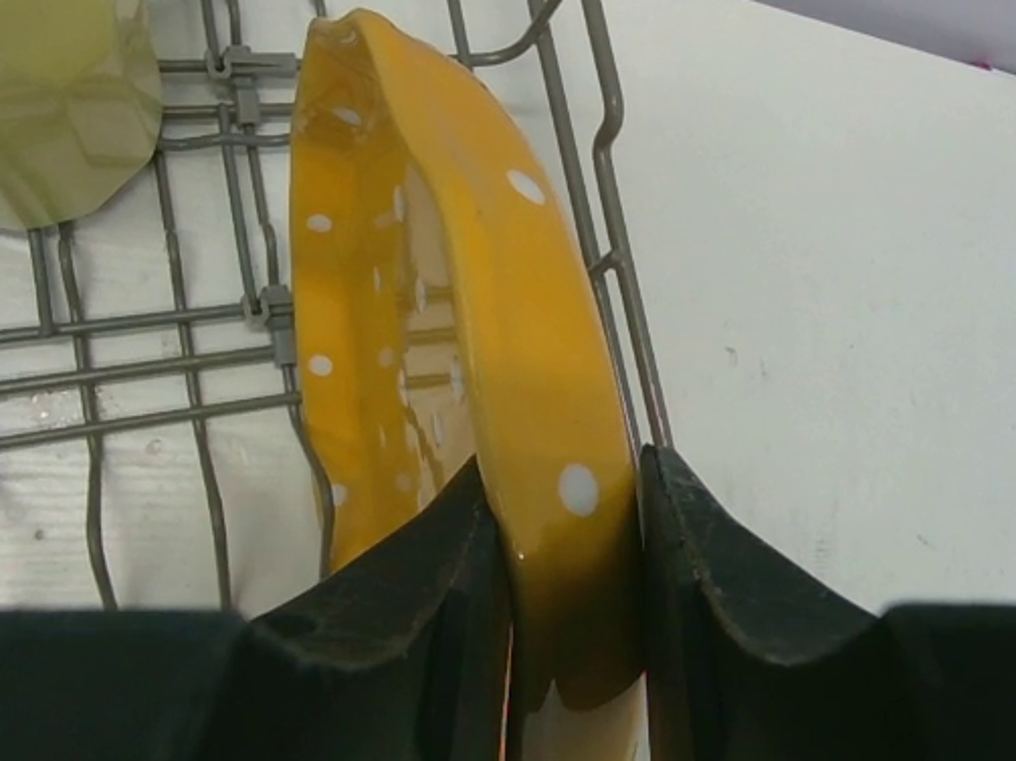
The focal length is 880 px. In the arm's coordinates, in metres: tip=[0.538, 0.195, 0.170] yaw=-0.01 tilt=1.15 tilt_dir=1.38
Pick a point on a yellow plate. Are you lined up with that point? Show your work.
Yellow plate: pixel (413, 352)
Where the gripper would land if lowered vertically: (400, 511)
Error right in the picture ≈ -0.013 m
Error up in the picture ≈ 0.035 m
Picture right, in the arm's axes = (cos(yaw), sin(yaw)) = (cos(-0.01), sin(-0.01)) = (1.000, -0.010)
Picture up, in the arm's axes = (-sin(yaw), cos(yaw)) = (0.010, 1.000)
Move = error right × picture right + error up × picture up = -0.013 × (1.000, -0.010) + 0.035 × (0.010, 1.000) = (-0.013, 0.035) m
Target = tip + move = (0.538, 0.195) + (-0.013, 0.035) = (0.525, 0.230) m
Length of the move = √((-0.013)² + 0.035²) = 0.037 m
Lined up (within 0.02 m)? 0.037 ≥ 0.02, so no
